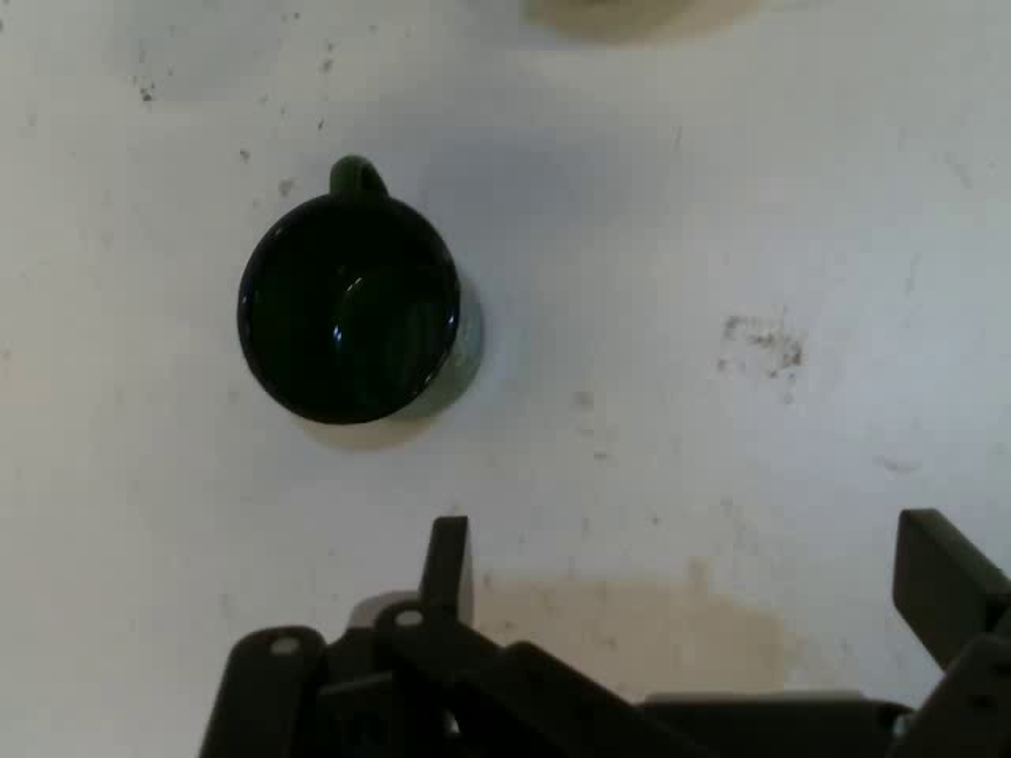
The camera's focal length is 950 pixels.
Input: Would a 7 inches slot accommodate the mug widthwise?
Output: yes
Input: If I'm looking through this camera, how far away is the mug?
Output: About 17.7 inches.
